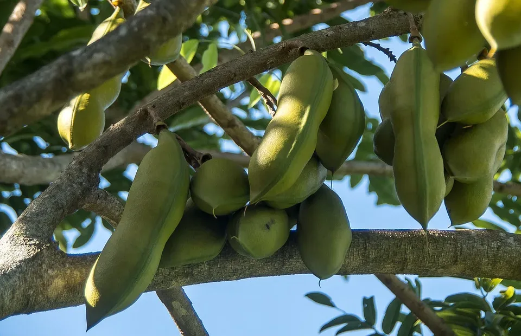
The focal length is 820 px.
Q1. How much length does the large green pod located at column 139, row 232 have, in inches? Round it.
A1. around 7 in

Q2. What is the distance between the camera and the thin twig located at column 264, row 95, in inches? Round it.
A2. around 32 in

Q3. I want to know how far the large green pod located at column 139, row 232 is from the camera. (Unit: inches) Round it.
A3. around 27 in

